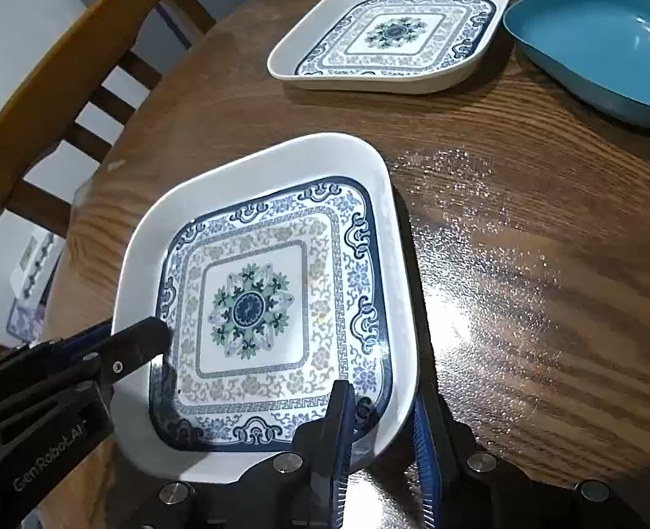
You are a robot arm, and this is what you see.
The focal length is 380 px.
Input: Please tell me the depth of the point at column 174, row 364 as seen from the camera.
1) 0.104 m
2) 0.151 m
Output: 2) 0.151 m
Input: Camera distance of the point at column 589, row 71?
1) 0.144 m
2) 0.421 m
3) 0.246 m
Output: 1) 0.144 m
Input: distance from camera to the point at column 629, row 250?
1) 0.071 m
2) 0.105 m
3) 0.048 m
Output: 2) 0.105 m
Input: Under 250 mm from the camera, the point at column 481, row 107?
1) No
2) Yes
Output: 2) Yes
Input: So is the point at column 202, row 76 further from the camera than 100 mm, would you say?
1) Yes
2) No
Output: 1) Yes
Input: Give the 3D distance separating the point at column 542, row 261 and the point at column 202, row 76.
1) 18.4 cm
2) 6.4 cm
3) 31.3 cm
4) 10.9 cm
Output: 3) 31.3 cm
